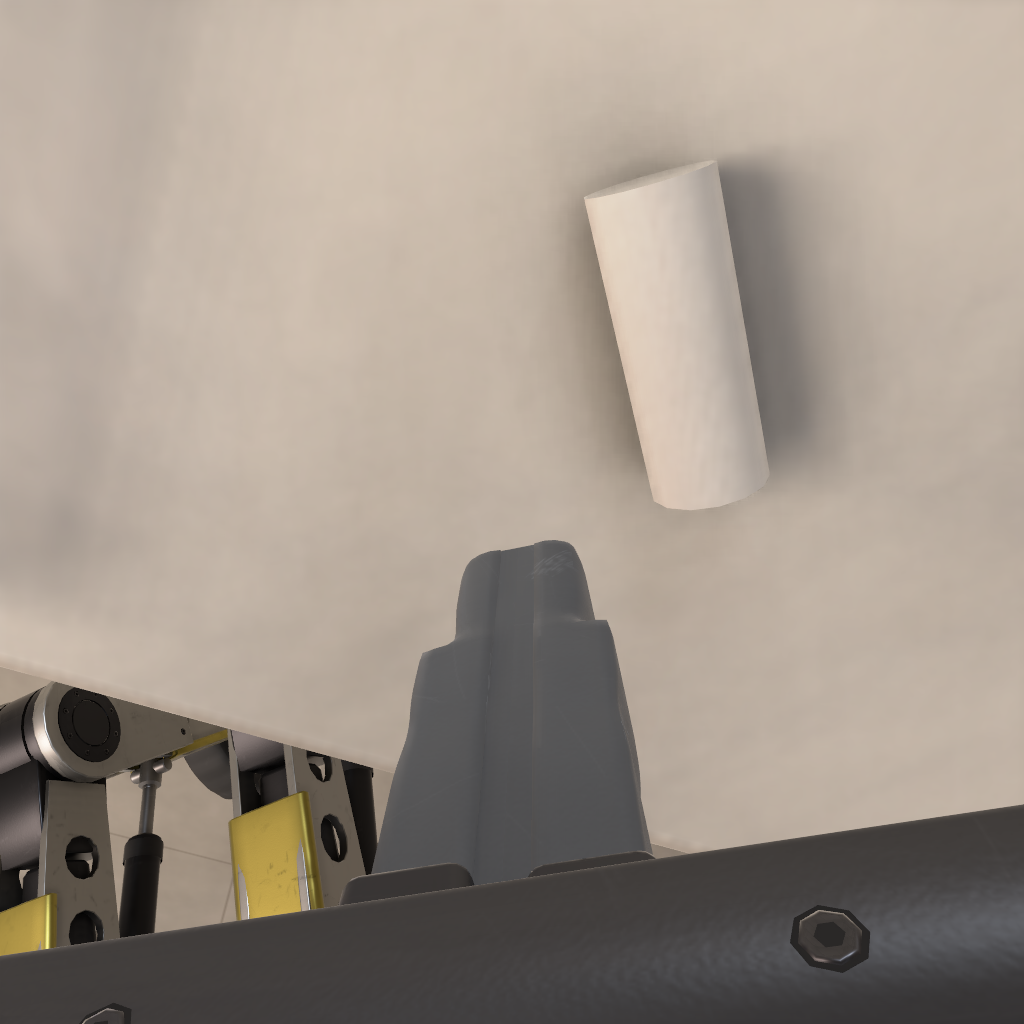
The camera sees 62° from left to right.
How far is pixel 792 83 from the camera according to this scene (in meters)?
0.232

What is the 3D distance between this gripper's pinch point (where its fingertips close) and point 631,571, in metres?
0.146

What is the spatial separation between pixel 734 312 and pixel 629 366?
3.2cm

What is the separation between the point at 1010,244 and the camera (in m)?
0.248

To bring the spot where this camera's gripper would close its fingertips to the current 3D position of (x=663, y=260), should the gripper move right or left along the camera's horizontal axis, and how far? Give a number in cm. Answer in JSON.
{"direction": "right", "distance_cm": 3.6}

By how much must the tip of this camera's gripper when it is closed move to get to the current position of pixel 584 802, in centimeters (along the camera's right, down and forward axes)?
(0.4, 1.5, -6.5)

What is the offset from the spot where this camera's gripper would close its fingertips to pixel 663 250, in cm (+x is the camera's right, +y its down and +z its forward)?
(3.5, -8.1, 6.4)

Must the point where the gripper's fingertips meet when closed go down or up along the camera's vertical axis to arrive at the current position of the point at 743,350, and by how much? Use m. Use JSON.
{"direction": "up", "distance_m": 0.060}

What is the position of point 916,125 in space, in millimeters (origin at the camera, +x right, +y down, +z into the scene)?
(112, -107, 236)

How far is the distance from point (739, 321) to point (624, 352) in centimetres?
3.2

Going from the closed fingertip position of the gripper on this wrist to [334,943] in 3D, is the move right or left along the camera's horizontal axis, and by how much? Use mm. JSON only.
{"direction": "left", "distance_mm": 16}

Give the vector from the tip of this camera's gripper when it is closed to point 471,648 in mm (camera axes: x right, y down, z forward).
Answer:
(-9, 4, -33)

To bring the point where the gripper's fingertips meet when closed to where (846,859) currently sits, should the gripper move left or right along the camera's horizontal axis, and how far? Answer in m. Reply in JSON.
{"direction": "right", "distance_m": 0.020}

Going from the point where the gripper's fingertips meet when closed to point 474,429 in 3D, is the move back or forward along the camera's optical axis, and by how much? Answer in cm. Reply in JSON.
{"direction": "forward", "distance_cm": 12.2}

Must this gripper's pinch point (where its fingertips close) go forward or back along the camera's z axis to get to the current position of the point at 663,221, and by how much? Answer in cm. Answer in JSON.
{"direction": "forward", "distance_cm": 6.1}

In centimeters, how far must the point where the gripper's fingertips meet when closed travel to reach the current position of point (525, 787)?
6.2

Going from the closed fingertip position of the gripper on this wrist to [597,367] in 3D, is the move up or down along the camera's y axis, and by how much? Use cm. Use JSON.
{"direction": "up", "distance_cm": 6.0}

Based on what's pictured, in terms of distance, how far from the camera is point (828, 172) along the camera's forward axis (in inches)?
9.49

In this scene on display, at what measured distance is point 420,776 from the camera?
9.6cm

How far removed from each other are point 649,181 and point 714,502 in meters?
0.089
